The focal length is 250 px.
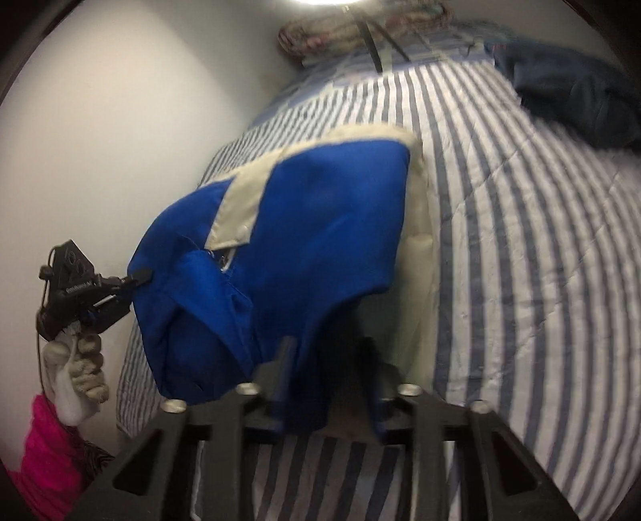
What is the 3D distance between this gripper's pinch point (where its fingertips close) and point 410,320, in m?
0.056

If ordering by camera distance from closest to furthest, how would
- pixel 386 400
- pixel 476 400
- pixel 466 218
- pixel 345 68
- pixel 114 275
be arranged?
1. pixel 386 400
2. pixel 476 400
3. pixel 466 218
4. pixel 114 275
5. pixel 345 68

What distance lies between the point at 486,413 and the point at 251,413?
0.257 ft

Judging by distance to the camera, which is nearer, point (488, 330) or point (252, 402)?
point (252, 402)

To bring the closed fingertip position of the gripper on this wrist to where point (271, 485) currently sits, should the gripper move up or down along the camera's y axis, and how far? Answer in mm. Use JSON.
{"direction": "down", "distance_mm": 129}

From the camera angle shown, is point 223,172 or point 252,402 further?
point 223,172

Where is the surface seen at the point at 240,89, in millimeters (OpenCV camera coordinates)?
(-268, -617, 606)

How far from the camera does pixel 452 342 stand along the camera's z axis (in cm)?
13.5

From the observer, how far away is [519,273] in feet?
0.420

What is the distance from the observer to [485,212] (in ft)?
0.525

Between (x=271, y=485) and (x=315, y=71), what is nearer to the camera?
(x=271, y=485)

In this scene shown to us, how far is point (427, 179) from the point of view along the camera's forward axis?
19.9cm

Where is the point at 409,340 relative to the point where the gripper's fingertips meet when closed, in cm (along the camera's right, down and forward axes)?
(5.3, 0.3, 1.2)

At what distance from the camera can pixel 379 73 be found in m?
0.406

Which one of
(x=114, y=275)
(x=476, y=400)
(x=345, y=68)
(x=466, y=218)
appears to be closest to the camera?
(x=476, y=400)

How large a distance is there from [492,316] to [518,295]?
2.4cm

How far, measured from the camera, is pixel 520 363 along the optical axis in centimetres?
10.4

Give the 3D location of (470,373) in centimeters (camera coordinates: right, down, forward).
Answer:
(8.9, 5.8, 11.9)

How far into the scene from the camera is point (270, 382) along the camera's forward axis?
8.3 centimetres

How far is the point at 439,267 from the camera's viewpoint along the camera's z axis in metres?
0.163

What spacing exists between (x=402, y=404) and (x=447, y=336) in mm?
85

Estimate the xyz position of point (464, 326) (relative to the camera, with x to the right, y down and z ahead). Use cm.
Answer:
(9.1, 3.2, 13.5)

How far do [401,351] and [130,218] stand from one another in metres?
0.560

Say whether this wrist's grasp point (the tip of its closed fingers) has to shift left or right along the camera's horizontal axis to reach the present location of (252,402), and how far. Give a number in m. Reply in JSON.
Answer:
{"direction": "left", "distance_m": 0.024}

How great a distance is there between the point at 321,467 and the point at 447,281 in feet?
0.514

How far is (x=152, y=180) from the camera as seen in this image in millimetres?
439

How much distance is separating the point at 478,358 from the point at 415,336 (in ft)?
0.144
